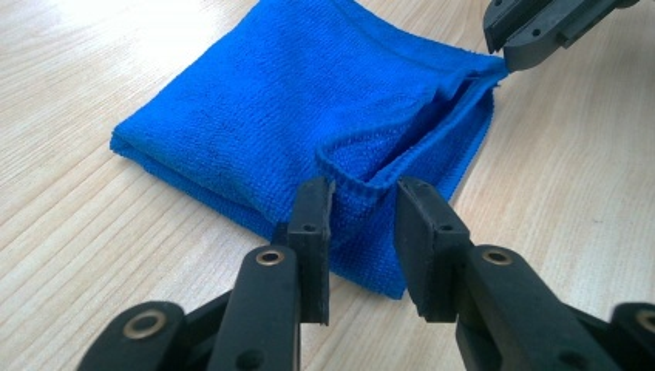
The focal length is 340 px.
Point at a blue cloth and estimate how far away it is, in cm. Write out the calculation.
Location: (322, 95)
Edge pixels: (201, 55), (456, 185)
Size in pixels = √((456 - 201)² + (185 - 55)²) = 286 px
Actual size ≈ 14.2 cm
Distance from the camera = focal length × actual size / size in pixels = 340 × 14.2 / 286 = 16.9 cm
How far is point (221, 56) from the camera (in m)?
0.168
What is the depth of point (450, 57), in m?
0.196
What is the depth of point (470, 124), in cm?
17.6
